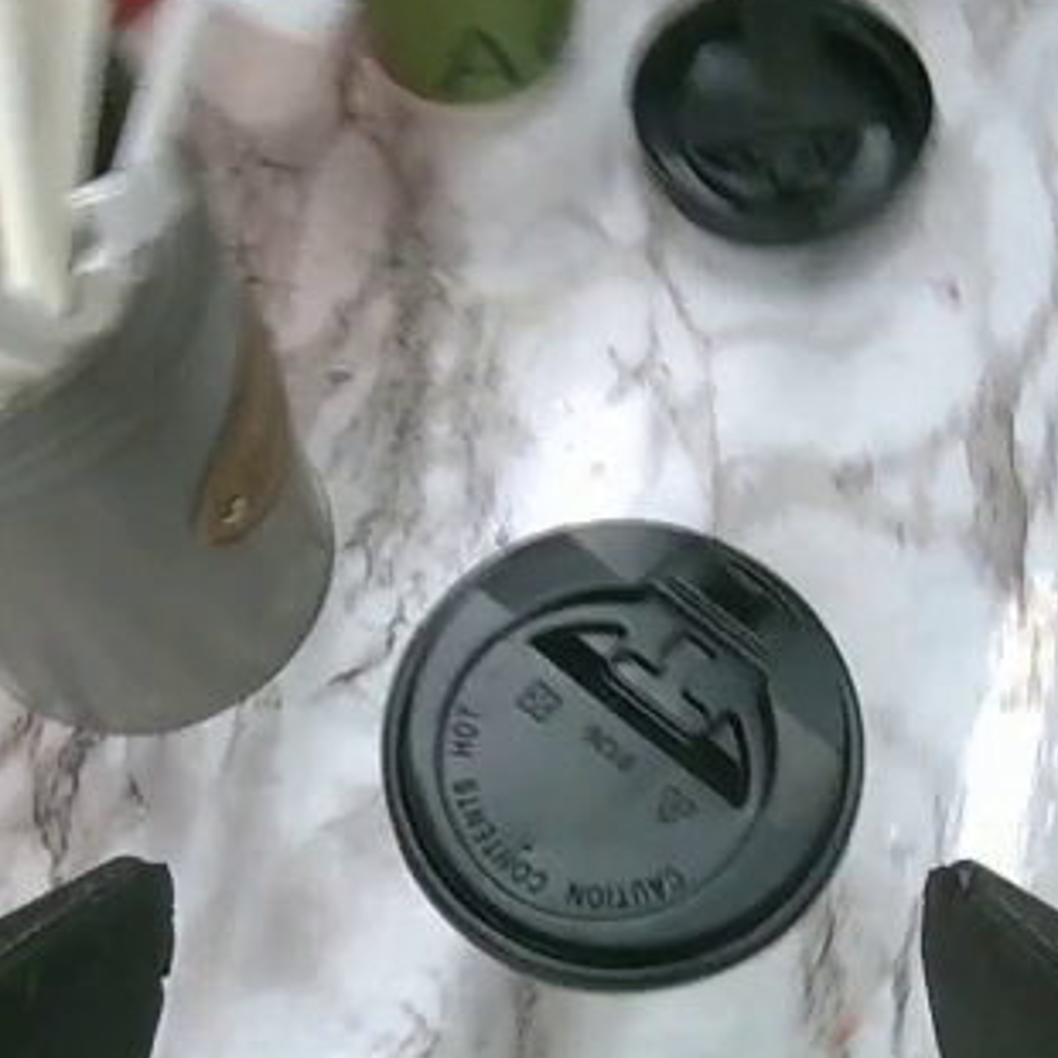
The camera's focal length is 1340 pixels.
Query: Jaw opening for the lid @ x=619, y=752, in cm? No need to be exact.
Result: 9 cm.
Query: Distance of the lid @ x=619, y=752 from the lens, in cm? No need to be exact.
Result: 24 cm.
